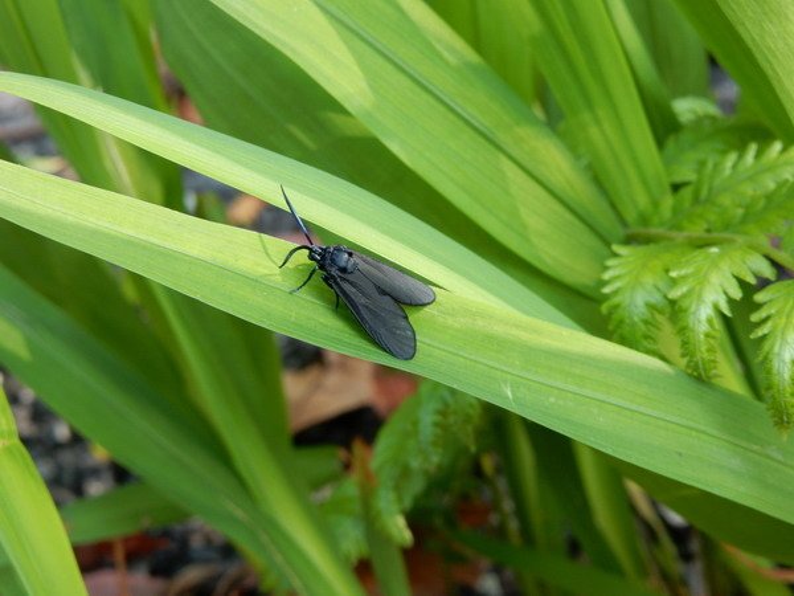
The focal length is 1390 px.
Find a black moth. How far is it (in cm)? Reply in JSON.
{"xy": [368, 292], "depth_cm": 18.0}
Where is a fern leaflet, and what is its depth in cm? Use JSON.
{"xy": [711, 297], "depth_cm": 16.9}
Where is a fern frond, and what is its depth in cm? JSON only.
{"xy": [420, 450], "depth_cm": 21.0}
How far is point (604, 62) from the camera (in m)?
0.193
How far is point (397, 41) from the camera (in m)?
0.188
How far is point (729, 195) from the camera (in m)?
0.187
